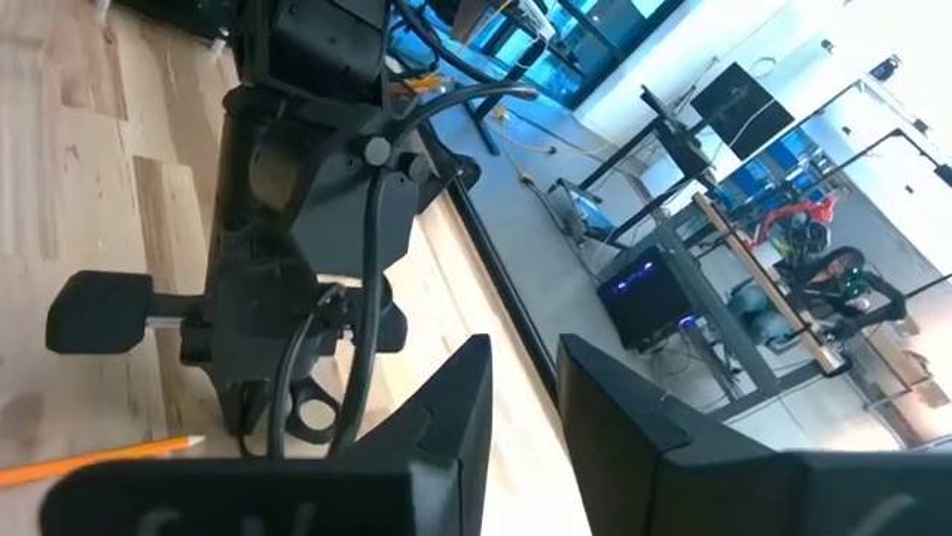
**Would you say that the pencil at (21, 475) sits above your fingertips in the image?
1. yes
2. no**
2

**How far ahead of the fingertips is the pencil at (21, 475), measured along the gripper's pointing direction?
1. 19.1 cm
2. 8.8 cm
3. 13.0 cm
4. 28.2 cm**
2

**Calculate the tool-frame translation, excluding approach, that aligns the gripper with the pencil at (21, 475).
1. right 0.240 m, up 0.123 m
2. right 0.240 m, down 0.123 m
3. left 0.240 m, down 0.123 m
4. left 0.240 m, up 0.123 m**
3

